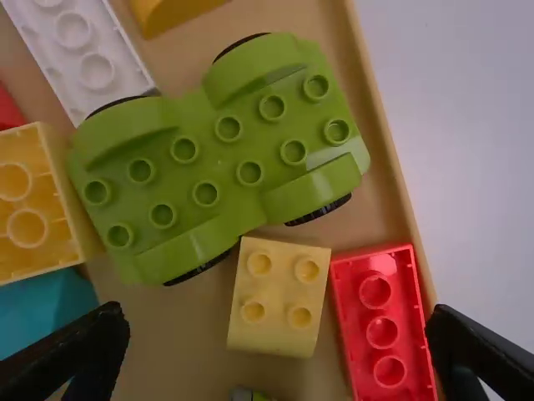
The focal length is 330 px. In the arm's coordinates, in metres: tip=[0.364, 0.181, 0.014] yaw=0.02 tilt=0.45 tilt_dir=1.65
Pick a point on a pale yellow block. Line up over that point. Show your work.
Pale yellow block: pixel (279, 296)
Where the gripper would land: (277, 301)
Gap right in the picture ≈ 0.000 m
Gap up in the picture ≈ 0.001 m
Picture right, in the arm's axes = (cos(yaw), sin(yaw)) = (cos(0.02), sin(0.02)) = (1.000, 0.020)
Picture up, in the arm's axes = (-sin(yaw), cos(yaw)) = (-0.020, 1.000)
Move = gap right × picture right + gap up × picture up = 0.000 × (1.000, 0.020) + 0.001 × (-0.020, 1.000) = (0.000, 0.001) m
New position = tip + move = (0.364, 0.181) + (0.000, 0.001) = (0.364, 0.182) m
Distance to move = √(0.000² + 0.001²) = 0.001 m
Lined up before the move (within 0.02 m)? 0.001 < 0.02, so yes
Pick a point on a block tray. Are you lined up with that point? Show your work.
Block tray: pixel (175, 329)
Where the gripper would land: (277, 301)
Gap right in the picture ≈ -0.042 m
Gap up in the picture ≈ -0.018 m
Picture right, in the arm's axes = (cos(yaw), sin(yaw)) = (cos(0.02), sin(0.02)) = (1.000, 0.020)
Picture up, in the arm's axes = (-sin(yaw), cos(yaw)) = (-0.020, 1.000)
Move = gap right × picture right + gap up × picture up = -0.042 × (1.000, 0.020) + (-0.018) × (-0.020, 1.000) = (-0.042, -0.019) m
New position = tip + move = (0.364, 0.181) + (-0.042, -0.019) = (0.322, 0.162) m
Distance to move = √((-0.042)² + (-0.019)²) = 0.046 m
Lined up (within 0.02 m)? 0.046 ≥ 0.02, so no
